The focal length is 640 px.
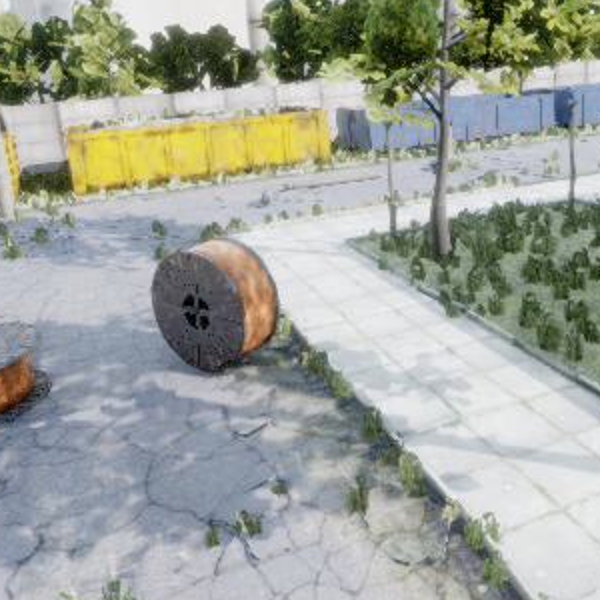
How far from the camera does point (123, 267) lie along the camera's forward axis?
670 inches

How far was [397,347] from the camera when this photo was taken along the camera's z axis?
37.0 feet

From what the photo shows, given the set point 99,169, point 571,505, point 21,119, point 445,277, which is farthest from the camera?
point 21,119

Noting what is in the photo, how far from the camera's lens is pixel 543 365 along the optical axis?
1013 centimetres

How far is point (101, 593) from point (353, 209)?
16.0m

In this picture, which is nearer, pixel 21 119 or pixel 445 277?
pixel 445 277

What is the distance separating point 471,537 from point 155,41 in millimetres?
36647

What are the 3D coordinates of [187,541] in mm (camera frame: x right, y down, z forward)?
(-1164, 2504, 7480)

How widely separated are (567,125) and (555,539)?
1338 inches

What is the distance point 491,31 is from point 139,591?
10784 mm

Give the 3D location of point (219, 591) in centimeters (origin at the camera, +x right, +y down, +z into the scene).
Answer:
(-74, 273, 678)

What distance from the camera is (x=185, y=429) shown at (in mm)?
9576

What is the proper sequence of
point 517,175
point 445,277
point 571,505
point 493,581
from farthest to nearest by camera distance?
1. point 517,175
2. point 445,277
3. point 571,505
4. point 493,581

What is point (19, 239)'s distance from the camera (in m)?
21.4

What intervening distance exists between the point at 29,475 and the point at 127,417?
1517mm

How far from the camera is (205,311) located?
35.2ft

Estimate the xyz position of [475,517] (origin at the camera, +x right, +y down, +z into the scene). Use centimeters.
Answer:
(188, 223, 703)

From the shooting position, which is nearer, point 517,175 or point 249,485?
point 249,485

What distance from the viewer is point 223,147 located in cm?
2904

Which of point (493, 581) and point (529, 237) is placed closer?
point (493, 581)

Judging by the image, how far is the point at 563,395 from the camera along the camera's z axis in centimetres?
926

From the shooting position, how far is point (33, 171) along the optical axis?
111 ft

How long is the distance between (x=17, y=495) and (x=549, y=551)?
20.5ft
